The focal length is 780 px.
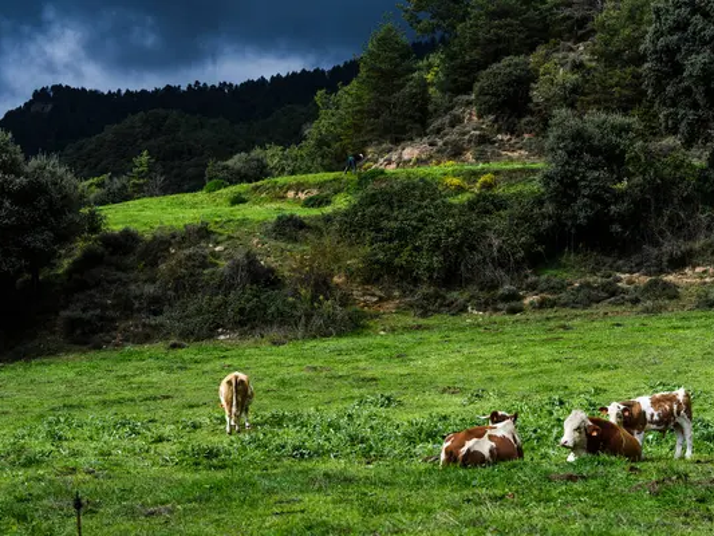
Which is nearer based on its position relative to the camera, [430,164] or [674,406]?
[674,406]

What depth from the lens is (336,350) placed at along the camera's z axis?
3341cm

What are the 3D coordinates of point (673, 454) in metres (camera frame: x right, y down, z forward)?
(5.45, 3.22, 13.39)

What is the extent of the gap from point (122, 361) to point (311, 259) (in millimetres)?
12127

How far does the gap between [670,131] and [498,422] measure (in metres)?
37.7

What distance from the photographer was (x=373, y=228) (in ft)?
156

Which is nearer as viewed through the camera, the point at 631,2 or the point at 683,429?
the point at 683,429

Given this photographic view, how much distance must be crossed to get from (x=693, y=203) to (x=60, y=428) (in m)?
38.2

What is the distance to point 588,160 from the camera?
44551 mm

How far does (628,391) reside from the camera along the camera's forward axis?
20.1m

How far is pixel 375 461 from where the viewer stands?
46.6ft

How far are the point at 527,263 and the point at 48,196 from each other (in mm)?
27237

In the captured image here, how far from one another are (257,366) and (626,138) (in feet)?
90.2

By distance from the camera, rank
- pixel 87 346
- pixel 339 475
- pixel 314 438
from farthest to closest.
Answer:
1. pixel 87 346
2. pixel 314 438
3. pixel 339 475

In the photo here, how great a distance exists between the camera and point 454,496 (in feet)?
33.8

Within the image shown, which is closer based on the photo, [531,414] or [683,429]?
[683,429]

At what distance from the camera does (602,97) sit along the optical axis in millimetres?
61890

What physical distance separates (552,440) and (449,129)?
59.8 meters

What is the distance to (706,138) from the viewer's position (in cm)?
4467

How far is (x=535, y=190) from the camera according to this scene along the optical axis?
160ft

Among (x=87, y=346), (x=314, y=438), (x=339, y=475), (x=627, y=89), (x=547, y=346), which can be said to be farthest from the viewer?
(x=627, y=89)

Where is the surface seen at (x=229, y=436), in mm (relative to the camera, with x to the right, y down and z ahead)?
(-2951, 3898, 18034)

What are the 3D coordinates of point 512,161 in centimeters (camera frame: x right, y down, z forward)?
(1220, -836, 6105)
